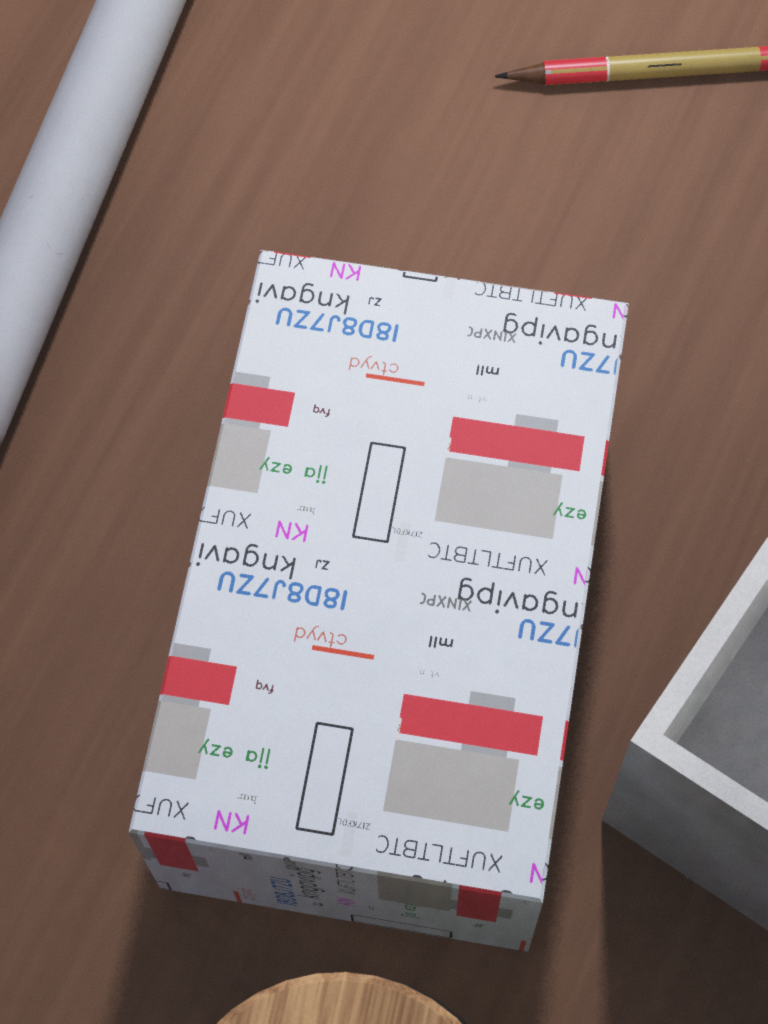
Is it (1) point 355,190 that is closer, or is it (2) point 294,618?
(2) point 294,618

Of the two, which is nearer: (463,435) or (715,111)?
(463,435)

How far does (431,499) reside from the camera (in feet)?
1.595

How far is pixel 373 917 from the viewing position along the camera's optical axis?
499 millimetres

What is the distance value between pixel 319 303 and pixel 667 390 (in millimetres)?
116

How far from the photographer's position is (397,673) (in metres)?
0.469

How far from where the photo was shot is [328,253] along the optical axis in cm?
58.6

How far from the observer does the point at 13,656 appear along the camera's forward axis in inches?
21.21

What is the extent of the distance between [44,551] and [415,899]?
0.153 meters

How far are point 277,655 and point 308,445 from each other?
0.181 feet

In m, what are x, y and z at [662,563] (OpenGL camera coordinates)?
(0.077, -0.014, -0.546)

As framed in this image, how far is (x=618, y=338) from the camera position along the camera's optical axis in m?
0.502

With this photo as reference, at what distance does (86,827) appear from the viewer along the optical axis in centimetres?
52.0

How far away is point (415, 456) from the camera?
1.609 ft

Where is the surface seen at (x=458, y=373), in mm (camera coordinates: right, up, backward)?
(19, 35, -499)

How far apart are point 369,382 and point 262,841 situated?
12.0 centimetres

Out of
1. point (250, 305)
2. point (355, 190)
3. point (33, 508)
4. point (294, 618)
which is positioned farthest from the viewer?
point (355, 190)
